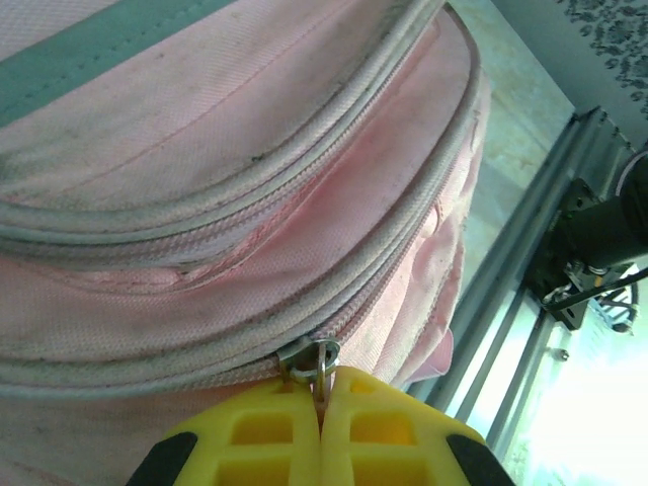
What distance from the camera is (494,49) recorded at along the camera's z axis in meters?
0.49

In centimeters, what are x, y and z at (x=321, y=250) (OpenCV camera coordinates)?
(0.1, 0.1, 10.1)

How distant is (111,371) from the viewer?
0.08 meters

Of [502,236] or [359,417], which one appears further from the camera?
[502,236]

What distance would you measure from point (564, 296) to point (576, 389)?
8.0cm

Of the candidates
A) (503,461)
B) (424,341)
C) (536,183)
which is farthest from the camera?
(536,183)

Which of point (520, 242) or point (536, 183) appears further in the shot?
point (536, 183)

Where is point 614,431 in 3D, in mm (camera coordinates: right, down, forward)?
(259, 162, 344)

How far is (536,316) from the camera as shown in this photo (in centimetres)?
34.9

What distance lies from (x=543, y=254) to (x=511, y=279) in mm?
51

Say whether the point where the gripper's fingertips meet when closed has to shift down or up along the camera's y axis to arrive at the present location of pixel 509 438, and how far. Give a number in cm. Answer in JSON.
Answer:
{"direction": "down", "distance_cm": 10.5}

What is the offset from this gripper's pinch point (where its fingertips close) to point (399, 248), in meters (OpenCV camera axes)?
(0.022, -0.034, 0.015)

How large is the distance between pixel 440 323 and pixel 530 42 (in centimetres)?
58.9

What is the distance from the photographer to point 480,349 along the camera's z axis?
30.4 centimetres

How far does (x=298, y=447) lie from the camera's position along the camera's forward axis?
0.199 ft

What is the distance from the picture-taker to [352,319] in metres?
0.10

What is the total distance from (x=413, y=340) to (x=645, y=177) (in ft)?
0.99

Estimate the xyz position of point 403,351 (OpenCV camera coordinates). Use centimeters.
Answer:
(3.2, 4.0, 14.9)

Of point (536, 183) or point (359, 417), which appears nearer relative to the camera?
point (359, 417)

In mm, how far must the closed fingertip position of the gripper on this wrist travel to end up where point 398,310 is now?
55

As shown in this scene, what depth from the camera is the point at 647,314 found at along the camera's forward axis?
0.44 m

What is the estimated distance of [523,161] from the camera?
0.43 meters

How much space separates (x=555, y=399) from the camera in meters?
0.32

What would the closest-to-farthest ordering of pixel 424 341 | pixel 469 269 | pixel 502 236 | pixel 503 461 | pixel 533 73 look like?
pixel 424 341 < pixel 503 461 < pixel 469 269 < pixel 502 236 < pixel 533 73

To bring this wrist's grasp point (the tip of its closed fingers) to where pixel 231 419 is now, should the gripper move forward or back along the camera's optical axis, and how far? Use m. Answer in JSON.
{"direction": "back", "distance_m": 0.025}

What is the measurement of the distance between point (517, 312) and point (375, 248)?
29.1 centimetres

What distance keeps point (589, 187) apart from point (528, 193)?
12.5cm
